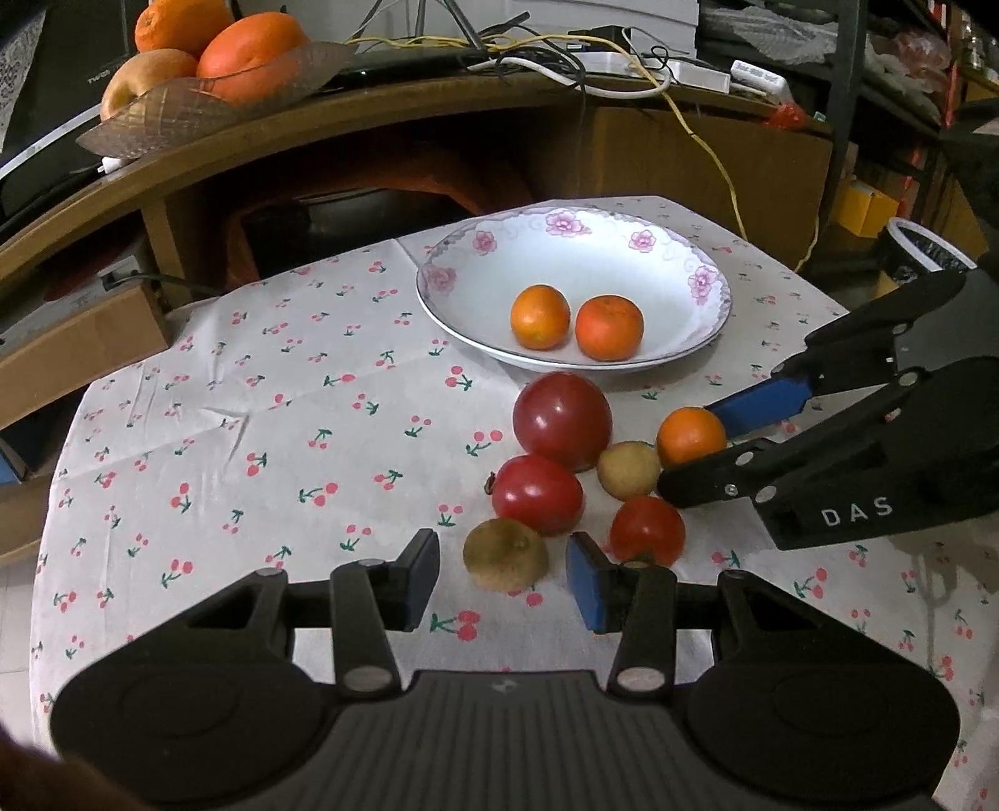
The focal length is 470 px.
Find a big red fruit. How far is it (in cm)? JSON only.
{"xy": [562, 422], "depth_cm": 18.1}
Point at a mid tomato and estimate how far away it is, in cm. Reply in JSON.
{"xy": [537, 493], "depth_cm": 16.9}
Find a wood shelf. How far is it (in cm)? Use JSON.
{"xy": [375, 106], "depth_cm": 27.3}
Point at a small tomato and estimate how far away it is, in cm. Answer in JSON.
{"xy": [647, 531], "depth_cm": 15.6}
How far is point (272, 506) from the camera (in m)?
0.191
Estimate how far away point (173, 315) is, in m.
0.303
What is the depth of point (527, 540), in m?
0.155
